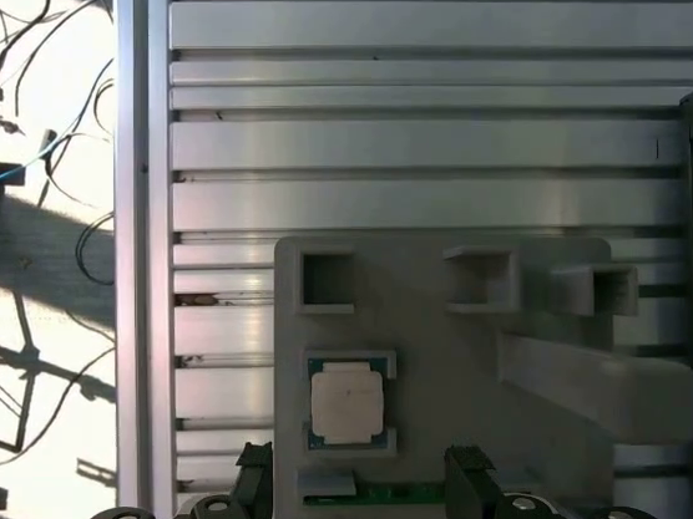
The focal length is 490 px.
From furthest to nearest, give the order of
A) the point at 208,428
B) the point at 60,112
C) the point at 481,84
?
the point at 60,112 > the point at 481,84 > the point at 208,428

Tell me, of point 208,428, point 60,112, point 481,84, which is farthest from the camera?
point 60,112

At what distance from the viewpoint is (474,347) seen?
31.3 cm

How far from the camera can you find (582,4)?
33.5cm

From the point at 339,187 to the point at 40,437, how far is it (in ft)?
3.67

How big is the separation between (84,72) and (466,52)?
108.7 cm

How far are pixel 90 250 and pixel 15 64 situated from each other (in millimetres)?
467

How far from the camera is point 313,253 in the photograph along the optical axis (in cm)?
27.5

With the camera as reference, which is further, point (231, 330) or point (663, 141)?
point (663, 141)

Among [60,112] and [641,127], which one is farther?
[60,112]

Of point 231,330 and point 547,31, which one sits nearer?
point 231,330

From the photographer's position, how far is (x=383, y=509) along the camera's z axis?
30.3 centimetres

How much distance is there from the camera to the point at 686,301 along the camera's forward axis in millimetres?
329

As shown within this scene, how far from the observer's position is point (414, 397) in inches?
12.15

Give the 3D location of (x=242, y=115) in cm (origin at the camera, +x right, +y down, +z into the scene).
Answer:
(-6.7, -9.3, 31.8)

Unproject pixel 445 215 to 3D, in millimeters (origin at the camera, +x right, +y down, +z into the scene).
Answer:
(64, -28, 322)

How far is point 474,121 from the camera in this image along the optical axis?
0.33 m

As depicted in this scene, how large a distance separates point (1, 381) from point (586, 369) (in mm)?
1262

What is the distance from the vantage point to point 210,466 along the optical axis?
30.6cm

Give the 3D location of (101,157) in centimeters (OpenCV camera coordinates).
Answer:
(-56.3, -23.5, 111.5)

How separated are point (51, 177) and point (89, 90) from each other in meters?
0.22

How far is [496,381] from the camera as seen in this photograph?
313 millimetres

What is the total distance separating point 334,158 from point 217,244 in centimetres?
9.3
